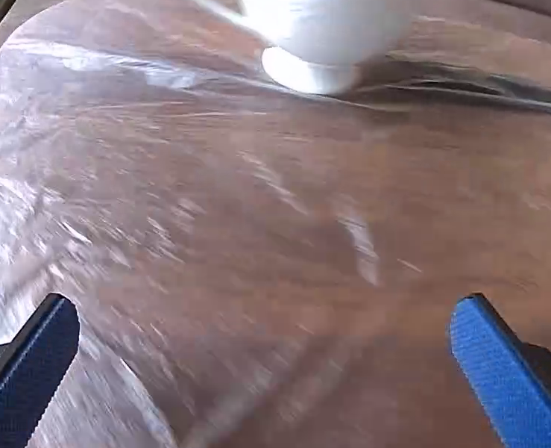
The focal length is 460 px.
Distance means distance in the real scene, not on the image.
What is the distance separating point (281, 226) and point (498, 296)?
0.085m

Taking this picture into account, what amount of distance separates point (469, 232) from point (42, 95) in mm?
193

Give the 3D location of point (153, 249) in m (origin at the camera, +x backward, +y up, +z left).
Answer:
(-0.150, -0.009, 0.041)

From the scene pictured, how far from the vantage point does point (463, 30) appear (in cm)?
25.4

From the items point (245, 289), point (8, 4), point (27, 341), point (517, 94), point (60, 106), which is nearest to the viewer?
point (27, 341)

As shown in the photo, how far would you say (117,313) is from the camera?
0.449 feet

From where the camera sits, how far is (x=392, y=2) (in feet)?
0.490

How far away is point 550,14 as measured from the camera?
1199 mm

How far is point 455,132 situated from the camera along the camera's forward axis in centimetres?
19.9

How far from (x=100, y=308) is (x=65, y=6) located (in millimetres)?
187

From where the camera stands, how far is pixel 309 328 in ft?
0.464

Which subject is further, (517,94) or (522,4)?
(522,4)

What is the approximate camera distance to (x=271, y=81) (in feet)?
0.668

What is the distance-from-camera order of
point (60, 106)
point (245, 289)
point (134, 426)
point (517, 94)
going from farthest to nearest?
point (517, 94) → point (60, 106) → point (245, 289) → point (134, 426)

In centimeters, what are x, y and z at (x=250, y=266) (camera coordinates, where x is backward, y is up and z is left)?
(-15.1, -1.4, 0.8)

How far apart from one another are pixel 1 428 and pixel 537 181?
0.716 feet

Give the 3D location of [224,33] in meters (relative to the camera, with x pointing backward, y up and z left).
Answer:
(-0.220, 0.097, 0.026)

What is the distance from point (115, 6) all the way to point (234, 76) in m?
0.093

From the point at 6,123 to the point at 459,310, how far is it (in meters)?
0.189

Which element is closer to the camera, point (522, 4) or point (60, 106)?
point (60, 106)

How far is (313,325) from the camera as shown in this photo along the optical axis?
0.142 m

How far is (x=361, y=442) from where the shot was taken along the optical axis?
0.403 ft

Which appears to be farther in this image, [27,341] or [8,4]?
[8,4]
